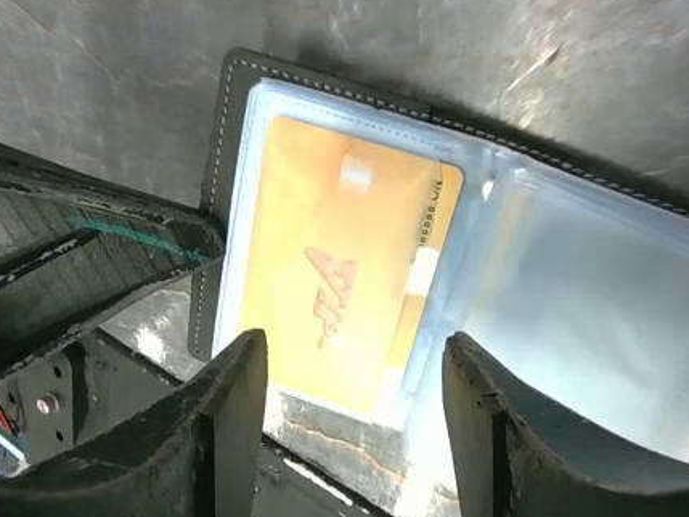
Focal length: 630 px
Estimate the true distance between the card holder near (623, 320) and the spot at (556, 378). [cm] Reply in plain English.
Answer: The direct distance between the card holder near (623, 320) and the spot at (556, 378) works out to 2.4 centimeters.
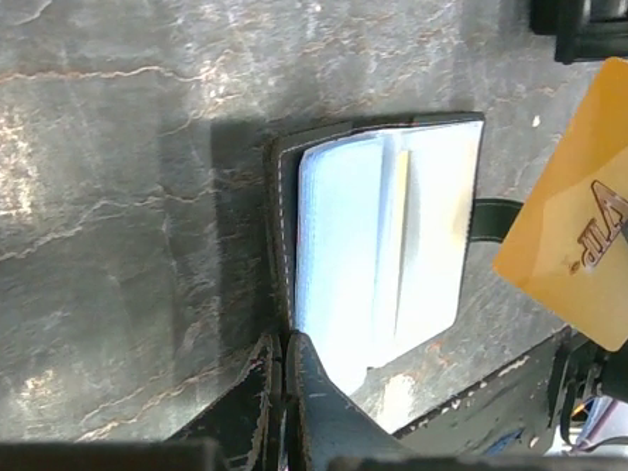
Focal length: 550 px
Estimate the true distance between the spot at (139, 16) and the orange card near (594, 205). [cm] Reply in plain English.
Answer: The direct distance between the spot at (139, 16) and the orange card near (594, 205) works out to 15.2 centimeters.
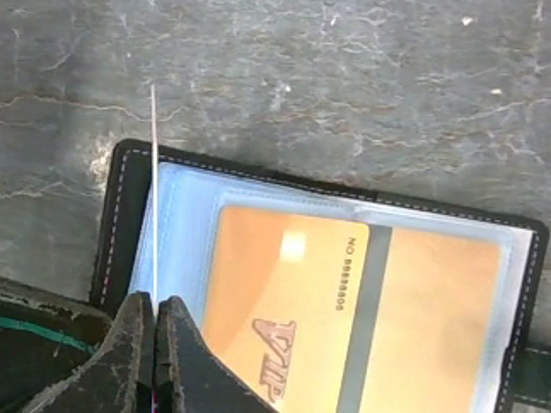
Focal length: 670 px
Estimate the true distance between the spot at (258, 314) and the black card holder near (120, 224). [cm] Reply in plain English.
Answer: The direct distance between the spot at (258, 314) and the black card holder near (120, 224) works out to 5.3 centimeters.
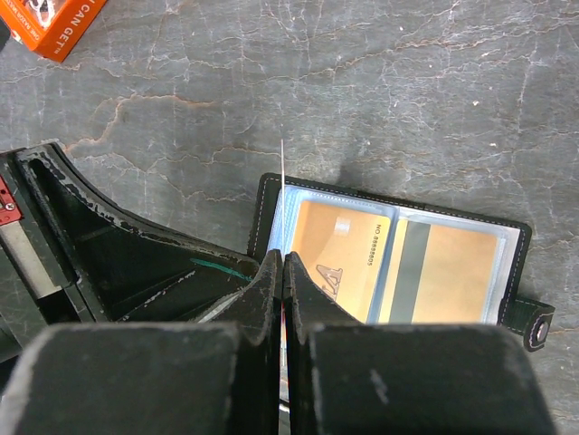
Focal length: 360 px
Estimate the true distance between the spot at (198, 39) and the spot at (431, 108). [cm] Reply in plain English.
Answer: The direct distance between the spot at (198, 39) and the spot at (431, 108) works out to 16.6 centimeters.
